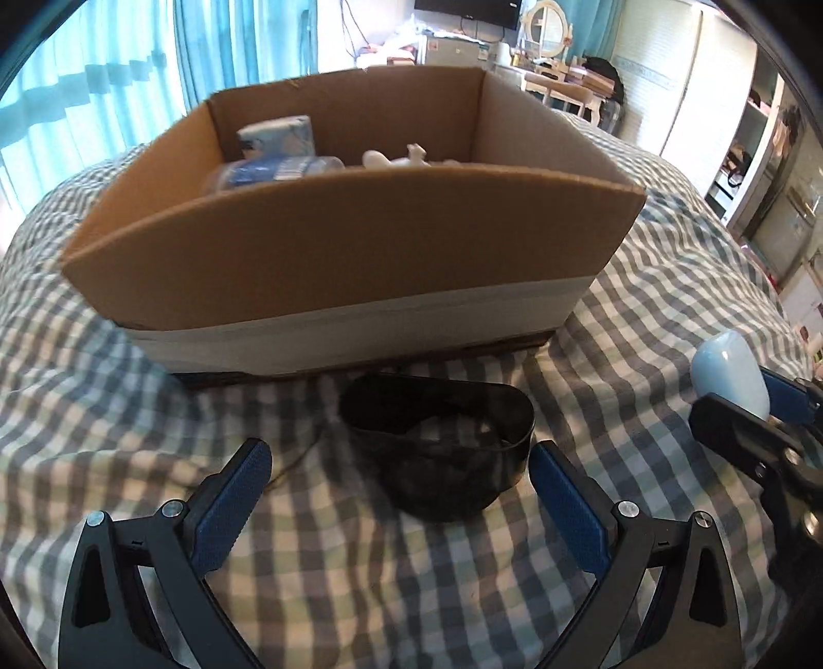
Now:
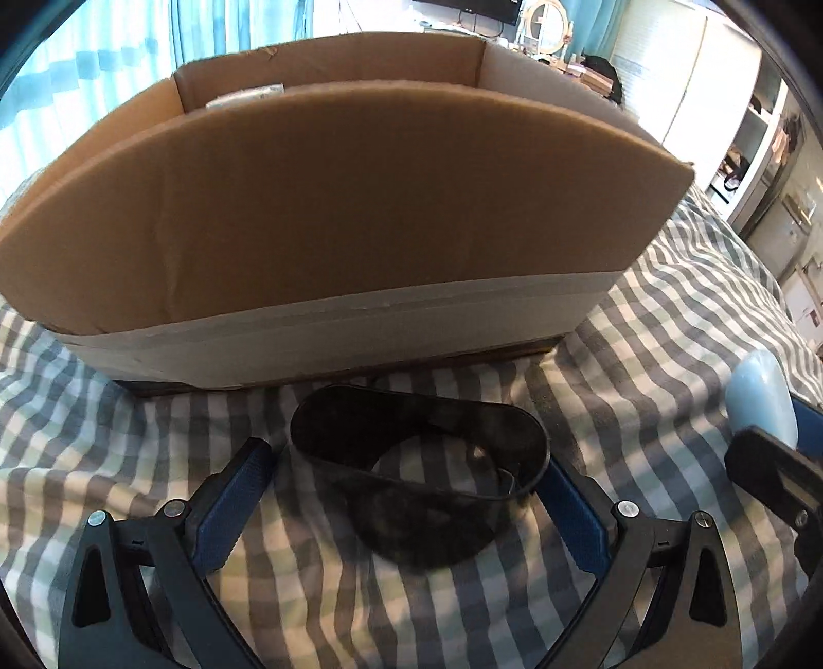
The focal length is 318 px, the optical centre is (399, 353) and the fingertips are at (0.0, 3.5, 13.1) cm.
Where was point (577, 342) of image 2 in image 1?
[566, 336]
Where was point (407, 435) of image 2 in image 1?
[429, 415]
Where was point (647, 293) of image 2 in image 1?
[630, 292]
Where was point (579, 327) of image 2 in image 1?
[567, 323]
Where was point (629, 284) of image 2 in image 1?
[613, 285]
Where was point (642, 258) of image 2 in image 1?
[626, 262]
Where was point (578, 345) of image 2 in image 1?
[567, 338]
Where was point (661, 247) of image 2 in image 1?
[647, 250]
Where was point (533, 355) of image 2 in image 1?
[529, 348]
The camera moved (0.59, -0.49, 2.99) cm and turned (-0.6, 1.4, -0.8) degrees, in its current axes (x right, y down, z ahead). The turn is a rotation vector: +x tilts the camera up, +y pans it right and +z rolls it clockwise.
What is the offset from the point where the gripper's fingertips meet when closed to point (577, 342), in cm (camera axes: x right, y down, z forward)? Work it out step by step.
Same point in image 1: (566, 336)
Lens distortion: large, but it mostly cancels out here
Corrected for the turn = (566, 336) rotated by (0.6, -1.4, 0.8) degrees = (557, 335)
Parallax in x = 557 − 577 = -20 px
Pixels from centre = 557 − 399 = 158 px
Depth = (focal length × move right − pixels from centre × move ahead) / parallax = (318 × 0.59 − 158 × 2.99) / (-20) = (187.62 − 472.42) / (-20) = -284.8 / (-20) = 14.2 cm
Right of the camera ≈ 9.0 cm
Down from the camera ≈ -0.5 cm
From the fingertips = (right, down, depth) − fingertips = (9.0, -0.5, 14.2) − (0.0, 3.5, 13.1) = (9.0, -4.0, 1.1) cm
Between the fingers? no
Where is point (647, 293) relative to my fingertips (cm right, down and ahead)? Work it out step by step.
Same point in image 1: (630, 292)
Lens distortion: too large to triangulate
Depth by eye ≈ 13.8 cm
Right of the camera ≈ 14.2 cm
Down from the camera ≈ -3.4 cm
From the fingertips = (right, down, depth) − fingertips = (14.2, -3.4, 13.8) − (0.0, 3.5, 13.1) = (14.2, -6.9, 0.7) cm
Between the fingers? no
